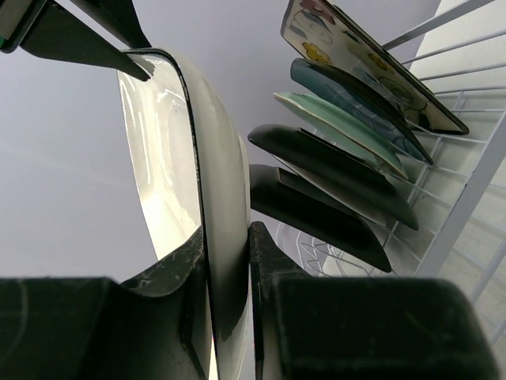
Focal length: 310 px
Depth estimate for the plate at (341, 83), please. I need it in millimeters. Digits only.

294

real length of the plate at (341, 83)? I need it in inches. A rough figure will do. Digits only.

6

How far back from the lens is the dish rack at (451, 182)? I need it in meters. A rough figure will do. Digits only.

0.31

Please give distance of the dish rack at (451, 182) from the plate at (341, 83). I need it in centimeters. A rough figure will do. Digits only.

15

